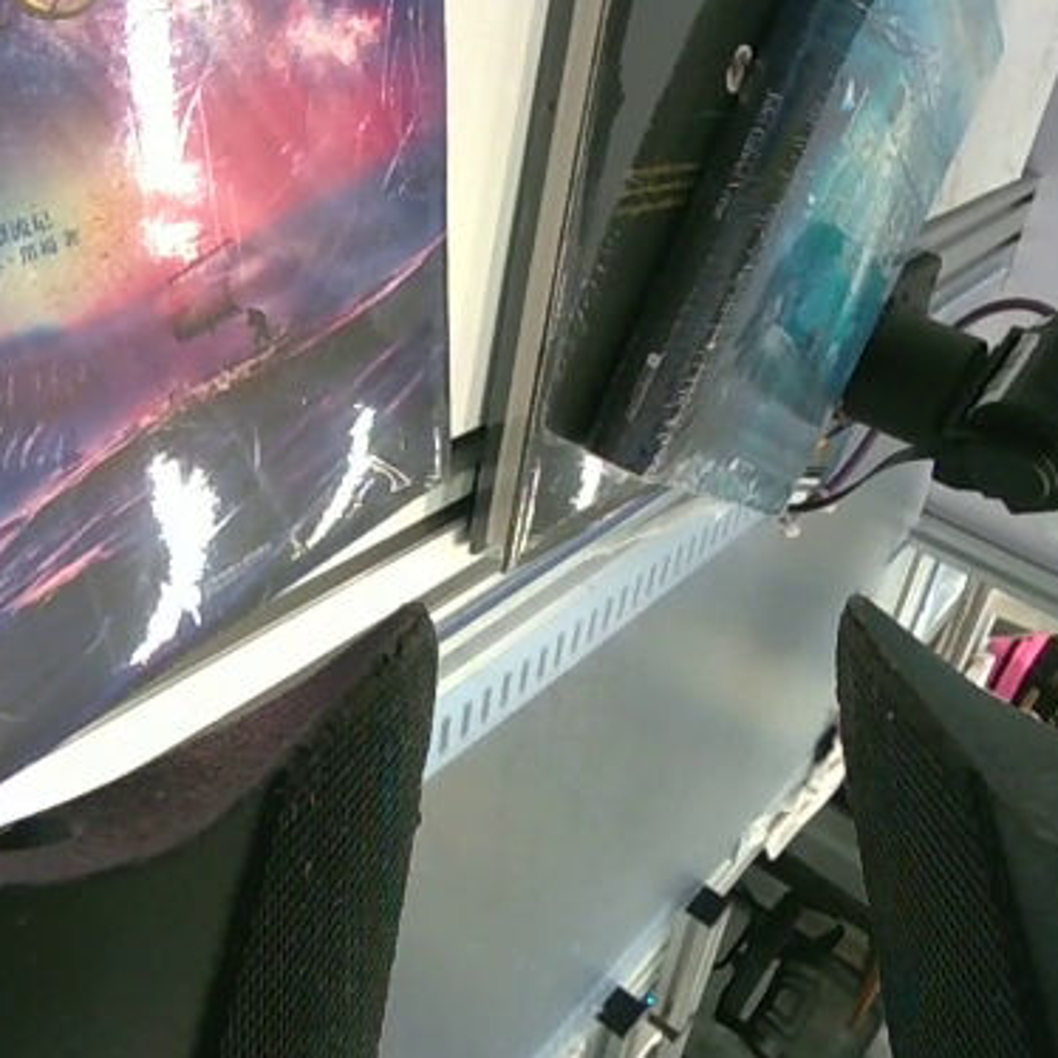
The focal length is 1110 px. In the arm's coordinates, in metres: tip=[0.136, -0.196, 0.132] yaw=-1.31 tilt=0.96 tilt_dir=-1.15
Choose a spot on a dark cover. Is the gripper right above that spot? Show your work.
Dark cover: at (80, 69)
Where the gripper would land: (135, 348)
Error right in the picture ~ 0.007 m, ignoring height (the point only appears left of the landing spot because of the viewpoint)
Error up in the picture ~ 0.049 m
Picture right, in the arm's axes = (cos(yaw), sin(yaw)) = (cos(-1.31), sin(-1.31)) = (0.258, -0.966)
Picture up, in the arm's axes = (-sin(yaw), cos(yaw)) = (0.966, 0.258)
Move = error right * picture right + error up * picture up = 0.007 * (0.258, -0.966) + 0.049 * (0.966, 0.258) = (0.049, 0.006) m
Goal = tip + move = (0.136, -0.196) + (0.049, 0.006) = (0.185, -0.190) m
Length of the move = sqrt(0.049**2 + 0.006**2) = 0.049 m
Lined up (within 0.02 m)? 0.049 >= 0.02, so no
